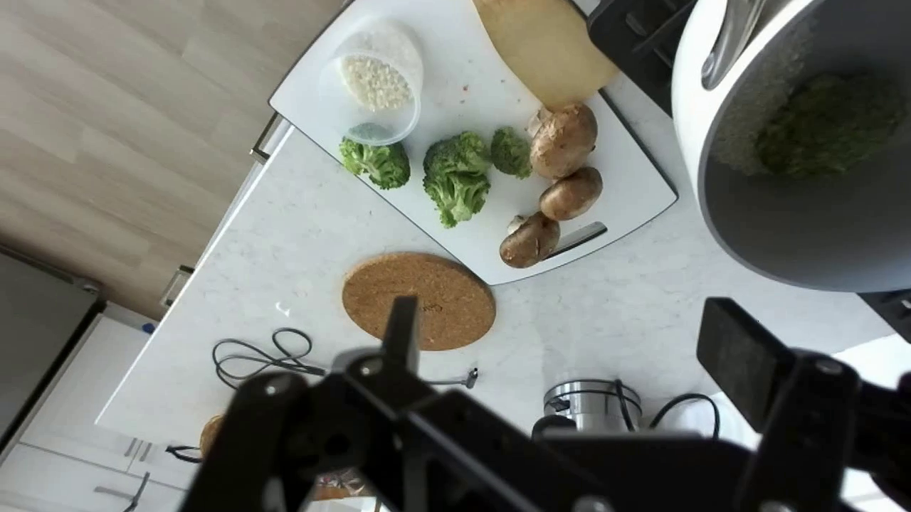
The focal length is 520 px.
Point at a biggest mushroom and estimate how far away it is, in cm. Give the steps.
Pixel: (566, 141)
Endpoints: (561, 108), (566, 176)
Span in pixels = sqrt((566 - 561)^2 + (176 - 108)^2) = 68 px
Physical span ≈ 4.9 cm
Depth = focal length * physical span / span in pixels = 520 * 4.9 / 68 = 37.5 cm
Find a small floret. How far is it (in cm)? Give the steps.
Pixel: (510, 151)
Endpoints: (507, 126), (512, 175)
Span in pixels = sqrt((512 - 507)^2 + (175 - 126)^2) = 49 px
Physical span ≈ 3.8 cm
Depth = focal length * physical span / span in pixels = 520 * 3.8 / 49 = 40.3 cm
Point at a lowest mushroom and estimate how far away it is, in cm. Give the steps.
Pixel: (528, 242)
Endpoints: (500, 255), (560, 225)
Span in pixels = sqrt((560 - 500)^2 + (255 - 225)^2) = 67 px
Physical span ≈ 5.8 cm
Depth = focal length * physical span / span in pixels = 520 * 5.8 / 67 = 45.0 cm
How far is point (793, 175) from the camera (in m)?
0.324
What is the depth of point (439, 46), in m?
0.372
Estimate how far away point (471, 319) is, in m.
0.612
